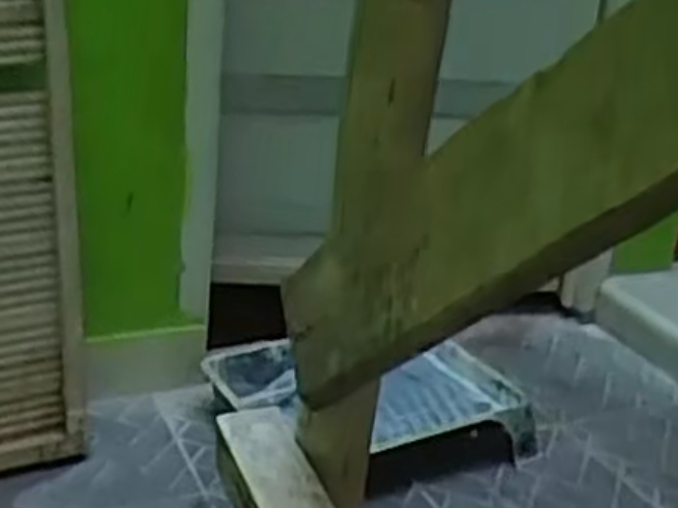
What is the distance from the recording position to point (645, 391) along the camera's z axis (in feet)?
5.013

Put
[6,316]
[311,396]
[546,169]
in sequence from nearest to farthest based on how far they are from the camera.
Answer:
[546,169], [311,396], [6,316]

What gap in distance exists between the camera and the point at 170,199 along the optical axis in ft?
4.585

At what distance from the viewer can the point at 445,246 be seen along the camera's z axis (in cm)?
58.4

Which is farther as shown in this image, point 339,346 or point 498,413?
point 498,413

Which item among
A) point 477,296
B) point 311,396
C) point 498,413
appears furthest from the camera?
point 498,413

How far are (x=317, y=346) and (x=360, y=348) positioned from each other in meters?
0.051

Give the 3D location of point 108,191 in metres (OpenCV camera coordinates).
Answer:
(-0.293, -0.079, 1.341)

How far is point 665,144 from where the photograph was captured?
0.413 meters

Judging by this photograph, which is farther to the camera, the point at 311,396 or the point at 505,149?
the point at 311,396

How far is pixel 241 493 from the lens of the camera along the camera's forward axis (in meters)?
0.836

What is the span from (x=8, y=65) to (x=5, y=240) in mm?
199

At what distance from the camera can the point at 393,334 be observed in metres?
0.645

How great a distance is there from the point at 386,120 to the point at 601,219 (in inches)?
11.13

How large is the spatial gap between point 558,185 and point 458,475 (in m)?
0.887

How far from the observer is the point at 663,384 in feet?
5.124

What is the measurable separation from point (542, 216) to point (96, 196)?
3.046 feet

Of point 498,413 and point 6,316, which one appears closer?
point 6,316

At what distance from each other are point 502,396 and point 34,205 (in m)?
0.634

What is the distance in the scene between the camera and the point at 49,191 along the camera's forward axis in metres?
1.205

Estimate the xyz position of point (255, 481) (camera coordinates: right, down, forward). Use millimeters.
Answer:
(-65, 174, 831)

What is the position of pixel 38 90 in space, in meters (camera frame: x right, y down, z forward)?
(-0.336, -0.183, 1.168)

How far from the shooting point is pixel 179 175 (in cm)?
139.4
